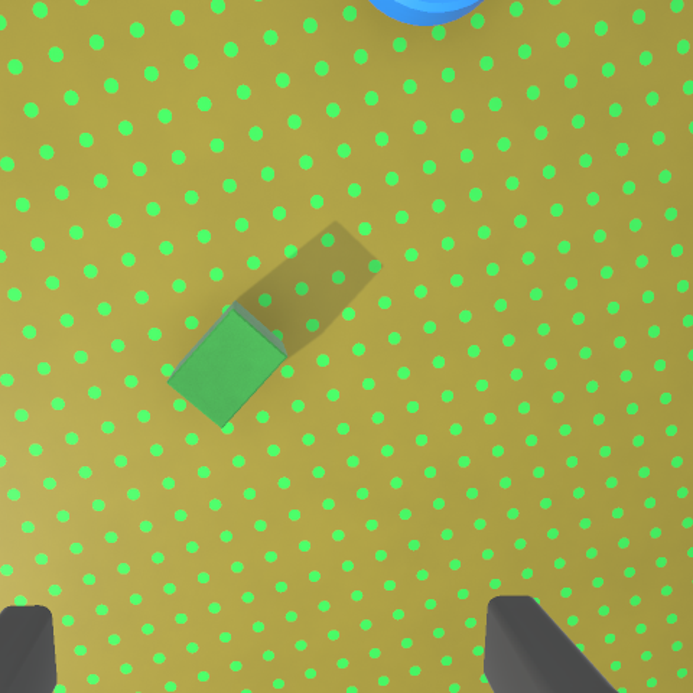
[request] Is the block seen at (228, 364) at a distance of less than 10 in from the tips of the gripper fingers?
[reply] Yes
